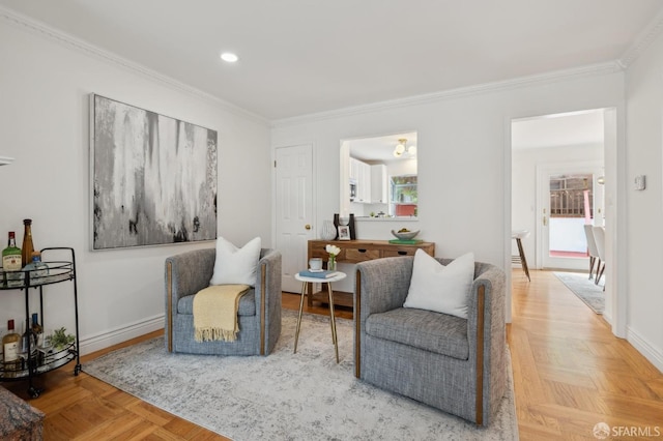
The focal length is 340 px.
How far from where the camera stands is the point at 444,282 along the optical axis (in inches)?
83.5

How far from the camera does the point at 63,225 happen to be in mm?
2480

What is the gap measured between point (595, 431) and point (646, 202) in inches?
70.7

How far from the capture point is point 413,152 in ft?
18.5

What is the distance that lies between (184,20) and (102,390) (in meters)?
2.43

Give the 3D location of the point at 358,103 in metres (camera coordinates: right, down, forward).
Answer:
(0.32, -1.37, 3.95)

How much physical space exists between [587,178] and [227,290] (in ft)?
22.8

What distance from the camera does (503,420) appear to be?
175cm

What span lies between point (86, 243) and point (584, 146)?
7681 mm

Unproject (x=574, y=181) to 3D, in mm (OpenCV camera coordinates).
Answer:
(4658, -745, 6496)

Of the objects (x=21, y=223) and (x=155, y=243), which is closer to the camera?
(x=21, y=223)

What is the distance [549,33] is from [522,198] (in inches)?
195

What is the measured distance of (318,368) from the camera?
92.4 inches

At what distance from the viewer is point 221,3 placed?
212cm

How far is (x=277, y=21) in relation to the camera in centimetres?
230

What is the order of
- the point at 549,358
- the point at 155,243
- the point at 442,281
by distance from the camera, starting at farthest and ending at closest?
the point at 155,243
the point at 549,358
the point at 442,281

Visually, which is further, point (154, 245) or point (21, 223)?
point (154, 245)

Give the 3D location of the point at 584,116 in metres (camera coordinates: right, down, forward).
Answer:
(3.35, -1.38, 4.48)

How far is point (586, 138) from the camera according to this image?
5.77 m

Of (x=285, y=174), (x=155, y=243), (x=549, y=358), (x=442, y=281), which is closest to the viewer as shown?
(x=442, y=281)

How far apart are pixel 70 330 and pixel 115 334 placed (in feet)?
1.17

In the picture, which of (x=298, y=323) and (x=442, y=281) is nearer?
(x=442, y=281)

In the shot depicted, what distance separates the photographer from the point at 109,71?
2770 millimetres
